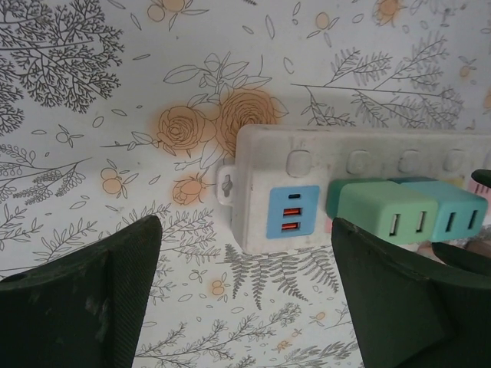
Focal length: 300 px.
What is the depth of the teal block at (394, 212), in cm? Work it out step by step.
Physical span ≈ 5.2 cm
Endpoints: (341, 191), (433, 228)
Span in the image = √((433 - 341)² + (228 - 191)²) = 99 px
Distance = focal length × physical span / span in the image = 300 × 5.2 / 99 = 15.8 cm
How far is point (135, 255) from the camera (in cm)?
11.6
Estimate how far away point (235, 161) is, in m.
0.197
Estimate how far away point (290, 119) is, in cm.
19.9
